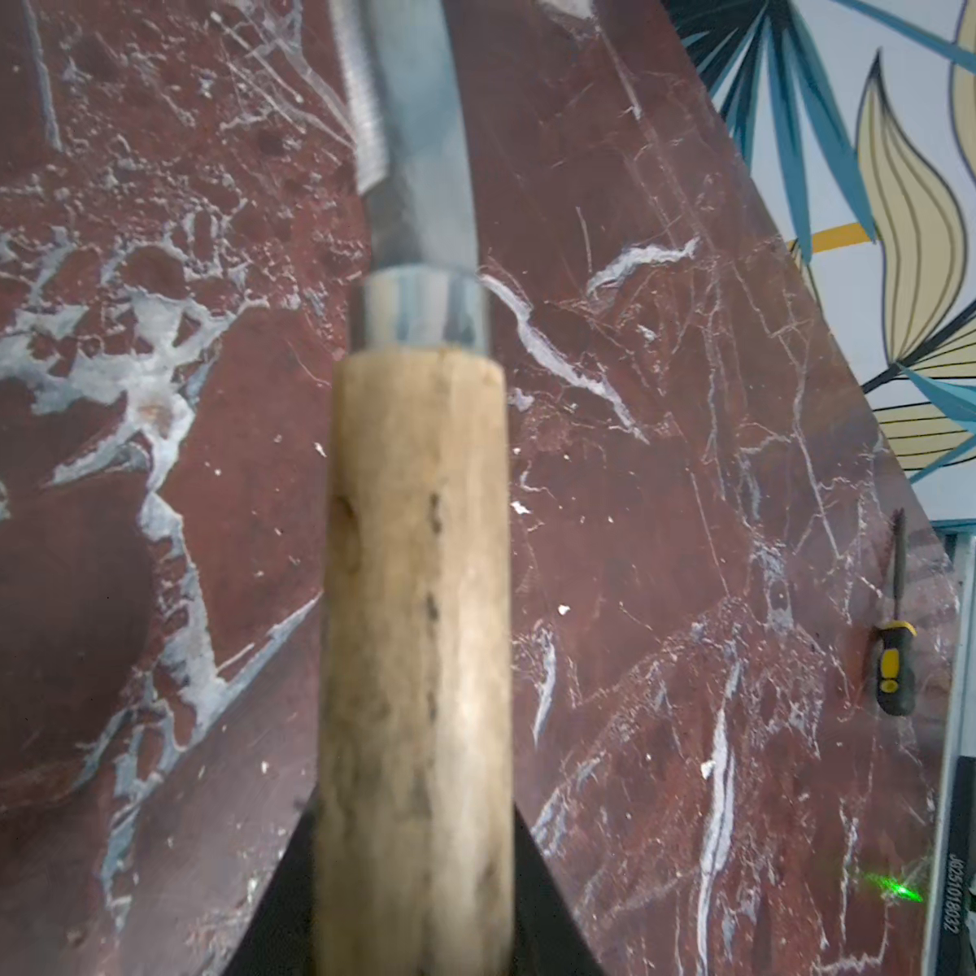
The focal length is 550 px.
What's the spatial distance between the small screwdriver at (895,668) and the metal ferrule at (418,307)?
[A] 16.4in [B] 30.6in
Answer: [A]
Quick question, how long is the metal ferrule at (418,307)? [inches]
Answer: 0.6in.
